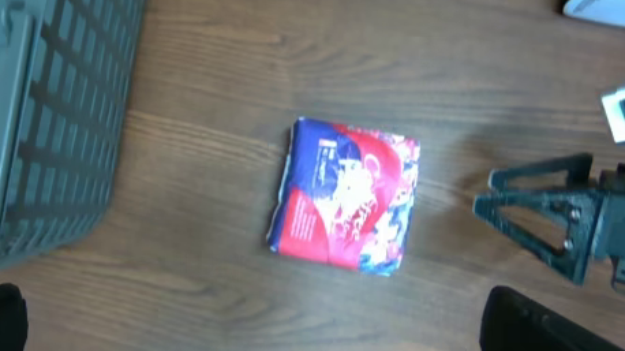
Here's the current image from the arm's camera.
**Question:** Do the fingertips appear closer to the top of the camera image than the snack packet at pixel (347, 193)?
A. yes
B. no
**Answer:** B

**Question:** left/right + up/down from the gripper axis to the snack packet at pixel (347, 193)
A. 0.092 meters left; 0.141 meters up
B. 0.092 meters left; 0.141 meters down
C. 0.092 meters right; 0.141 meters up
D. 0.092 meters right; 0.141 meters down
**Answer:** D

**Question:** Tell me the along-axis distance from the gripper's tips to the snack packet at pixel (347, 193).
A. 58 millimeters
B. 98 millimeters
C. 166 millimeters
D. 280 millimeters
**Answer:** D

